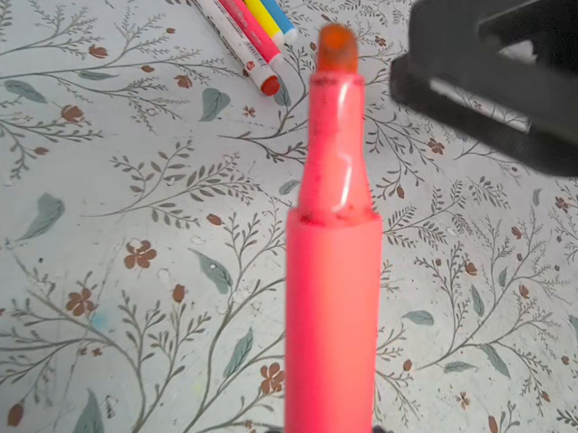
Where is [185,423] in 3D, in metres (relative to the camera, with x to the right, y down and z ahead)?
(-0.049, 0.093, 0.216)

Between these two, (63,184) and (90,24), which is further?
(90,24)

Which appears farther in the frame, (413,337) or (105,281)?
(413,337)

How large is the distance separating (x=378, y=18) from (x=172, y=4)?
0.742 feet

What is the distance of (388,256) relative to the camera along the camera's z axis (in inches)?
12.26

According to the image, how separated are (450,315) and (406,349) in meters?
0.051

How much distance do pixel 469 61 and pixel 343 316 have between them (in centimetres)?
6.6

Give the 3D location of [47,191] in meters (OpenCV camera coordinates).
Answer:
(-0.127, -0.013, 0.244)

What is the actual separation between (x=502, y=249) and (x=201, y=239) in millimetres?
259

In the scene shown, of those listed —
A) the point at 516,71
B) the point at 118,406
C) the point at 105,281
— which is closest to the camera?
the point at 516,71

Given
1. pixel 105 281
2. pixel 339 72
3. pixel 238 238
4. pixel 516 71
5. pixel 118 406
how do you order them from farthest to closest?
pixel 238 238 → pixel 105 281 → pixel 118 406 → pixel 516 71 → pixel 339 72

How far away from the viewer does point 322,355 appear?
0.207 feet

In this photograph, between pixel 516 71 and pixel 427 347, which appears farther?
pixel 427 347

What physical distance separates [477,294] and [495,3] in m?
0.276

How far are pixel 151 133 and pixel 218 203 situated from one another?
0.196 ft

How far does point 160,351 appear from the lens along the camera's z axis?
0.227 meters

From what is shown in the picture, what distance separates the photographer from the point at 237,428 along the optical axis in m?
0.223

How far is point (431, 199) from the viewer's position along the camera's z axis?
0.358 metres

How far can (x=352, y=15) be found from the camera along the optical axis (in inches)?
17.43

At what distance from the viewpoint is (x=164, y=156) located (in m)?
0.280

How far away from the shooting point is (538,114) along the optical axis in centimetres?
9.0

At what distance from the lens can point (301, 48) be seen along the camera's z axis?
386 millimetres

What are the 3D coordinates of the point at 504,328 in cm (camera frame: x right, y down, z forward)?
(16.7, 8.1, 32.0)
